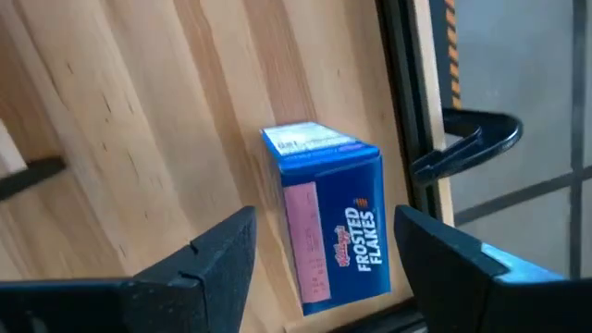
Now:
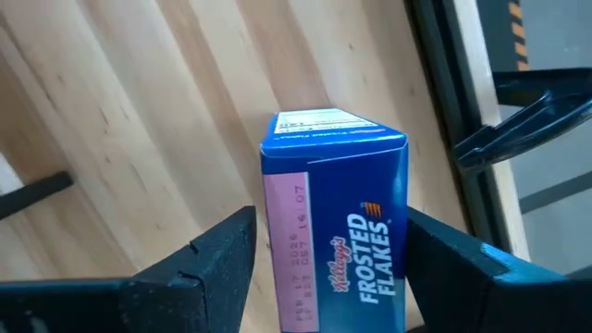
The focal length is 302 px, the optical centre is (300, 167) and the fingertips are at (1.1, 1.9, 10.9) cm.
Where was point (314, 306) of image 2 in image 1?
[326, 280]
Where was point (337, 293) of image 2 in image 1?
[341, 267]
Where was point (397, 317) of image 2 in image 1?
[383, 279]
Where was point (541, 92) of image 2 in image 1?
[475, 128]
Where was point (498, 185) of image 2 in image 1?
[440, 195]
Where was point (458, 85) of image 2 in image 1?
[418, 116]
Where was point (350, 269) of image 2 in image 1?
[349, 248]
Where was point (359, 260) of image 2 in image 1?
[355, 240]
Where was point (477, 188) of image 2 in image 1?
[425, 196]
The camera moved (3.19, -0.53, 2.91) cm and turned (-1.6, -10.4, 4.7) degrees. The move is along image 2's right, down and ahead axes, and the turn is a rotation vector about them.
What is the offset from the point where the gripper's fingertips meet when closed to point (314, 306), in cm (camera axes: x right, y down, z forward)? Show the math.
Match in image 1: (326, 280)
Lens distortion: small
Without the rotation = (326, 280) rotated by (1.6, 10.4, -4.7) degrees = (391, 269)
Shift in x = 391 − 314 = 77 px
Pixels from centre = 391 − 300 = 91 px
Depth = (focal length × move right − pixels from centre × move ahead) ÷ shift = (302 × 3.19 − 91 × 2.91) ÷ 77 = (963.38 − 264.81) ÷ 77 = 698.57 ÷ 77 = 9.1 cm
Right of the camera = (x − centre x) × depth ÷ focal length = (314 − 300) × 9.1 ÷ 302 = 0.4 cm
Down from the camera = (y − centre y) × depth ÷ focal length = (306 − 167) × 9.1 ÷ 302 = 4.2 cm
Offset = (right, down, depth) − fingertips = (0.4, 4.2, 9.1) − (1.1, 1.9, 10.9) = (-0.7, 2.3, -1.8) cm
Between the fingers? maybe
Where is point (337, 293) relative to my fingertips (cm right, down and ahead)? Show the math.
Match in image 1: (341, 267)
Lens distortion: small
Without the rotation = (341, 267) rotated by (1.6, 10.4, -4.7) degrees = (406, 256)
Shift in x = 406 − 337 = 69 px
Pixels from centre = 406 − 300 = 106 px
Depth = (focal length × move right − pixels from centre × move ahead) ÷ shift = (302 × 3.19 − 106 × 2.91) ÷ 69 = (963.38 − 308.46) ÷ 69 = 654.92 ÷ 69 = 9.5 cm
Right of the camera = (x − centre x) × depth ÷ focal length = (337 − 300) × 9.5 ÷ 302 = 1.2 cm
Down from the camera = (y − centre y) × depth ÷ focal length = (293 − 167) × 9.5 ÷ 302 = 4.0 cm
Offset = (right, down, depth) − fingertips = (1.2, 4.0, 9.5) − (1.1, 1.9, 10.9) = (0.1, 2.1, -1.4) cm
Between the fingers? maybe
